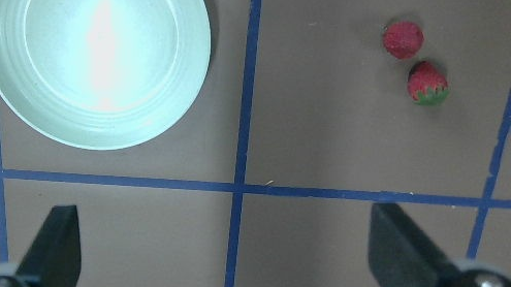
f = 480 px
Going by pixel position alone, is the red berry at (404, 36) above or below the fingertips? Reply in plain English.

In the shot, the red berry at (404, 36) is above the fingertips.

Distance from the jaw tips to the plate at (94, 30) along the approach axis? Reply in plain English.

Estimated 11.1 in.

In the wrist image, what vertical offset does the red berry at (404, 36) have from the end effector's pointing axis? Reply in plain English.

That's 1.5 in up, gripper frame.

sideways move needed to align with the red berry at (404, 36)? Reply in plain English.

6.4 in right, more or less.

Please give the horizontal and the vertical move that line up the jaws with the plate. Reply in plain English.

The move is 4.0 in left and 1.6 in up.

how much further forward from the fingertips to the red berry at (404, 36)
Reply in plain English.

Roughly 10.2 in.

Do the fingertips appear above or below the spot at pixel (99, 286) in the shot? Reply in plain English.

In the shot, the fingertips are above the spot at pixel (99, 286).

